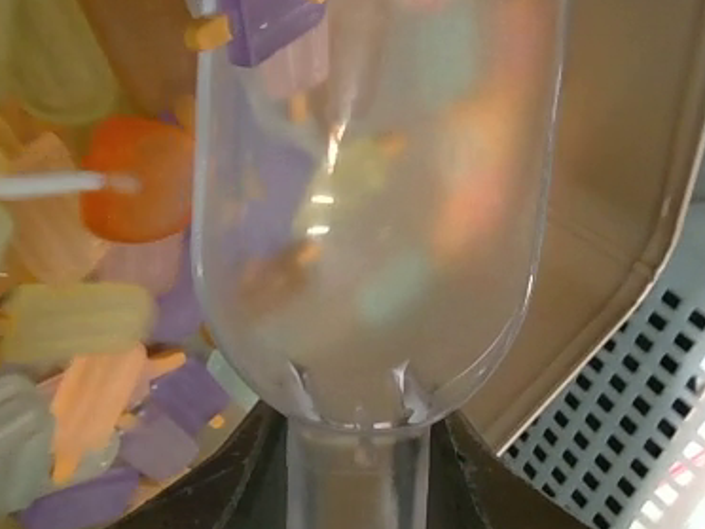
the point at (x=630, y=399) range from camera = 29.4cm
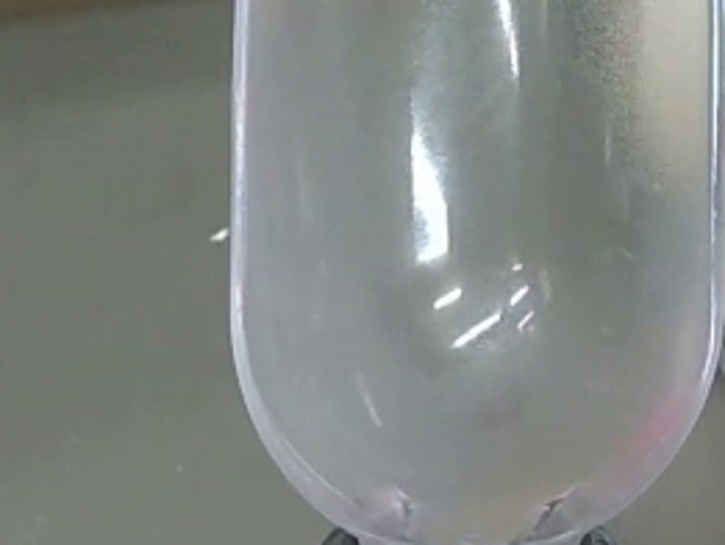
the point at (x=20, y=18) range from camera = 34.8cm
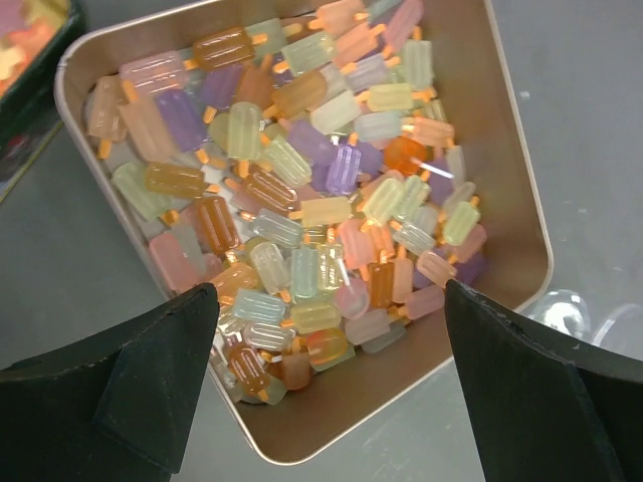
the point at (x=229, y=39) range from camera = 18.6cm
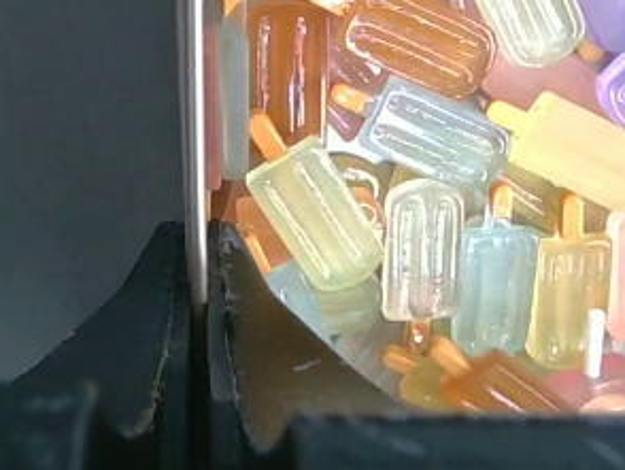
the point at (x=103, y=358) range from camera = 8.7cm
